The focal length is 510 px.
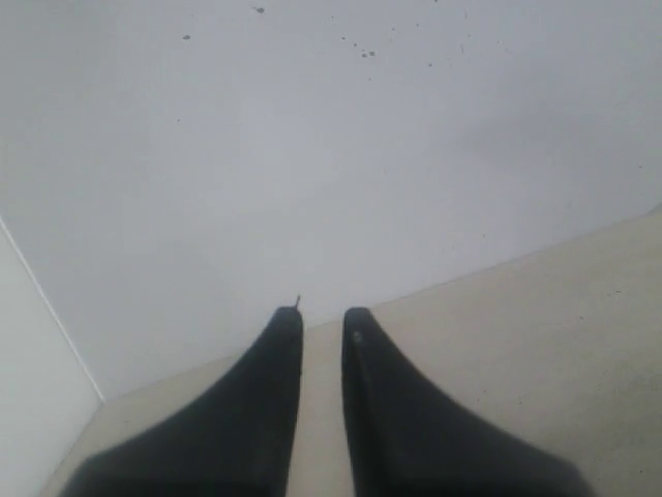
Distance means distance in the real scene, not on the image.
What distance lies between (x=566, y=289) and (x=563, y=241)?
95 millimetres

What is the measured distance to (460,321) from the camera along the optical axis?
1.872ft

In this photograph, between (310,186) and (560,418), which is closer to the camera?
(560,418)

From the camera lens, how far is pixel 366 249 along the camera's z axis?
2.032ft

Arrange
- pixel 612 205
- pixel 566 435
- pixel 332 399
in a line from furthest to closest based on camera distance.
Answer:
1. pixel 612 205
2. pixel 332 399
3. pixel 566 435

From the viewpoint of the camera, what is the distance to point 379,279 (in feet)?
2.075

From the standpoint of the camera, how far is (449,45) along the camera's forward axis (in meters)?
0.547

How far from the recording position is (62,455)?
0.576m

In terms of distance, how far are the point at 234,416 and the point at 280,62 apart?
1.660ft

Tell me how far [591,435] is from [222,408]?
38.7 cm

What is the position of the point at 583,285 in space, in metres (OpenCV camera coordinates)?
(0.275, 0.065, 0.554)

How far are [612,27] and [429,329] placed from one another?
0.385 metres

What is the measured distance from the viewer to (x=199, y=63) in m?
0.533

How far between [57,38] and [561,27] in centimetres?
52.3

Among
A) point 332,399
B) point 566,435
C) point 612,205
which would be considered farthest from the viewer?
point 612,205

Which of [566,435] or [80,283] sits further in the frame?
[80,283]

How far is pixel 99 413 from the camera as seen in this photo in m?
0.649

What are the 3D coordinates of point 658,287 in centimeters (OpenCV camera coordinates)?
(32.5, 6.1, 50.7)

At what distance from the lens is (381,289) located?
63.7 centimetres

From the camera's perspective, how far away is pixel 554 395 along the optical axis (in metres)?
0.425

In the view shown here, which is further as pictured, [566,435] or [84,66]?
[84,66]

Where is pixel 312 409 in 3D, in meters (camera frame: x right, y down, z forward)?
(-0.016, 0.184, 0.510)

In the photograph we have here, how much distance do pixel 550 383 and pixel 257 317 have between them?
34.2 cm
